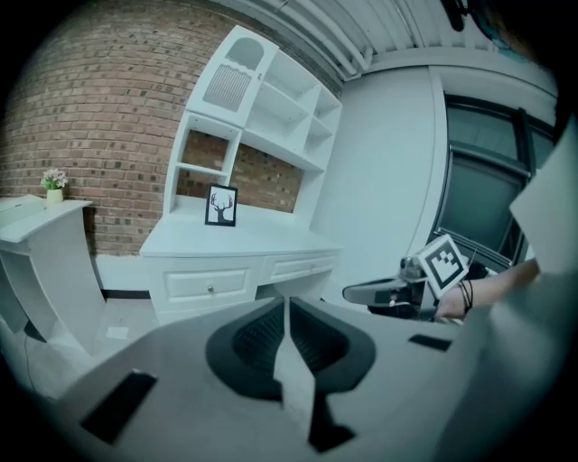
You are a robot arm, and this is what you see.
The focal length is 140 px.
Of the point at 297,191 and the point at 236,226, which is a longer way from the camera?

point at 297,191

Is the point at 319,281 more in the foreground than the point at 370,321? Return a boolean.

False

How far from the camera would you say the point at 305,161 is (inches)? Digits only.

36.0

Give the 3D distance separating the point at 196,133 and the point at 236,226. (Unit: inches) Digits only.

27.2

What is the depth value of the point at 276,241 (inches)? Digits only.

25.3

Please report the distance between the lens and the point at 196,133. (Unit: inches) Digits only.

26.5

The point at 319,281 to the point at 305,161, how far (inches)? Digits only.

36.1

